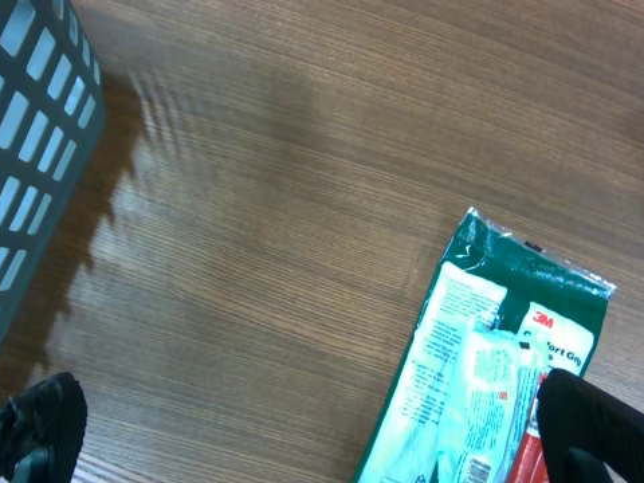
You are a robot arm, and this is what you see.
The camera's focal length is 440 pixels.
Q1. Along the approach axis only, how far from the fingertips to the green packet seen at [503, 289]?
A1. 21cm along the approach axis.

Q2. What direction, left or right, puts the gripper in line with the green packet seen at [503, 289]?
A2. It's right for the green packet seen at [503, 289].

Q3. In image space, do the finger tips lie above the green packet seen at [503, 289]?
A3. No.

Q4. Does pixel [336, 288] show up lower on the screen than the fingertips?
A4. No.

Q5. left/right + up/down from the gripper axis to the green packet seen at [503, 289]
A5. You'd move 14cm right and 10cm down.

